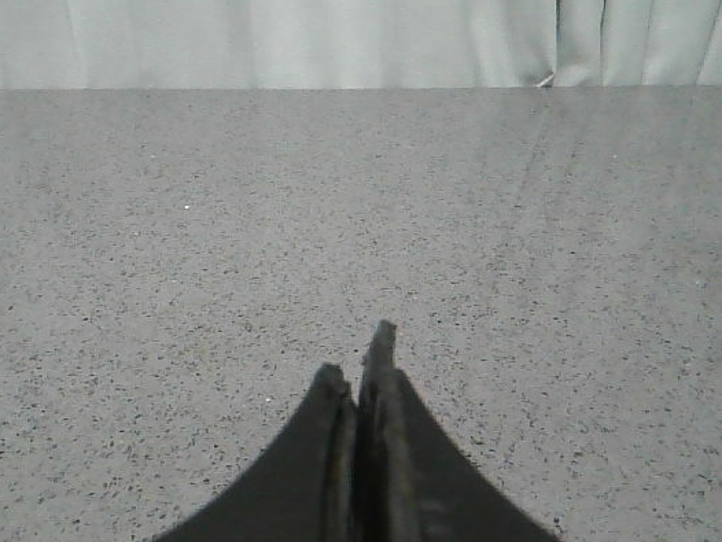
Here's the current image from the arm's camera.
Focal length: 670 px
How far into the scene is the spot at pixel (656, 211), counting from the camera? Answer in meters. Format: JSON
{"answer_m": 0.531}
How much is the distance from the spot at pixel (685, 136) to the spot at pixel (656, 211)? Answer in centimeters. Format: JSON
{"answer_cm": 17.9}
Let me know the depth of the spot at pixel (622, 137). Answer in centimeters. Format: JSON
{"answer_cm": 66.0}
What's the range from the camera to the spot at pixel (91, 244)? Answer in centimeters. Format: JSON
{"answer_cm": 47.6}
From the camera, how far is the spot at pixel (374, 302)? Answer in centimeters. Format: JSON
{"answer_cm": 42.4}
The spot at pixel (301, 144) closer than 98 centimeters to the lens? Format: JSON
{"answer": true}
